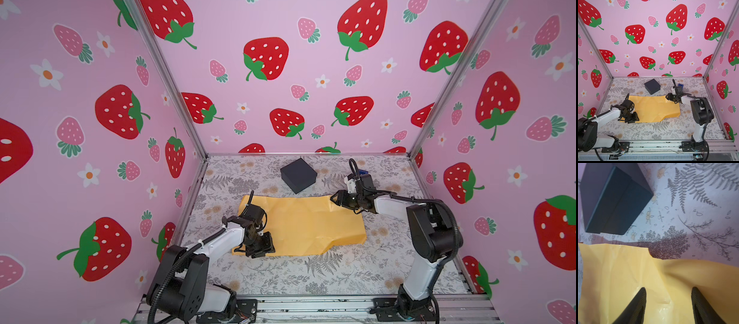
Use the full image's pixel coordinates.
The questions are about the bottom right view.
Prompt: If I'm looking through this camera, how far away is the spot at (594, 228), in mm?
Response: 192 millimeters

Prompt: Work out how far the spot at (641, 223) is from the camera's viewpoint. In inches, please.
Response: 7.9 inches

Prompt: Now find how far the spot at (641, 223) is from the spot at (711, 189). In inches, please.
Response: 5.6 inches

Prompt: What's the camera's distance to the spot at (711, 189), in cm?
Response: 10.8 centimeters

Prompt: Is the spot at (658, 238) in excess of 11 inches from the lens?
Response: no

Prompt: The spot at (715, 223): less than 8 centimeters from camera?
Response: no

